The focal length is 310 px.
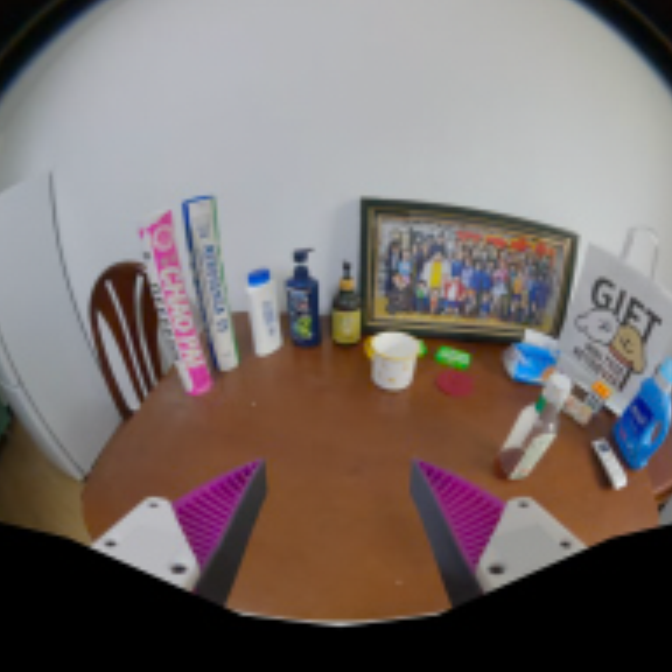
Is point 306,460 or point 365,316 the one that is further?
point 365,316

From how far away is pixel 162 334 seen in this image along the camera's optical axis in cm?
85.2

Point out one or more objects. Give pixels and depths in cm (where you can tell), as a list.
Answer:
- framed group photograph (467,267): 70.2 cm
- white cup (393,358): 56.6 cm
- dark blue bottle (302,299): 67.7 cm
- tall pink-and-white box (183,295): 50.3 cm
- small dark bottle (344,302): 69.0 cm
- white box (621,334)

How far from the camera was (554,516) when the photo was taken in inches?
13.17

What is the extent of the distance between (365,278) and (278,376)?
311 mm

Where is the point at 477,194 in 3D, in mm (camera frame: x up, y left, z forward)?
(367, -360, 662)

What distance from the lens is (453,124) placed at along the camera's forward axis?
1.893 feet

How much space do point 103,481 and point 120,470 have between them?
0.05 meters

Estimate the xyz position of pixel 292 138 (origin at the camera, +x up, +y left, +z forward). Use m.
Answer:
(0.497, 0.111, 0.644)

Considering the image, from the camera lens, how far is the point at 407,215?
0.67 m

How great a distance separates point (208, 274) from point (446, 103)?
27.25 inches

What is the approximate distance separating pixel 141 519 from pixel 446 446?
0.51m

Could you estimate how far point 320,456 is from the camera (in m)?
0.48

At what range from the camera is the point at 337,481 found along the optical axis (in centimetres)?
44.0

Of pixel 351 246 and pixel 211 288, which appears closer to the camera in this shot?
pixel 211 288

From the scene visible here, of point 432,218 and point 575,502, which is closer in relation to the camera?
point 575,502

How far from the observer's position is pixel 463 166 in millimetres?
631

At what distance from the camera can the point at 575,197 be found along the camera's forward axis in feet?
1.96
